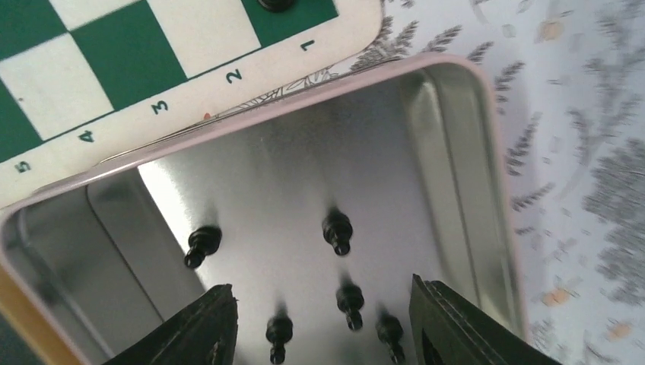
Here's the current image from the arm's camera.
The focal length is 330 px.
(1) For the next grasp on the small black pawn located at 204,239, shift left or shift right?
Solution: From what I can see, left.
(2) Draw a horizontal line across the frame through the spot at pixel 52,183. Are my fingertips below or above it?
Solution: The fingertips appear below the spot at pixel 52,183 in the frame.
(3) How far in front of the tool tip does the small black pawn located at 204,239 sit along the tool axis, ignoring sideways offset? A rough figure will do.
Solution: 6 cm ahead.
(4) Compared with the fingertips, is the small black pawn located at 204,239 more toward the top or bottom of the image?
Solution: The small black pawn located at 204,239 is nearer the top of the image than the fingertips.
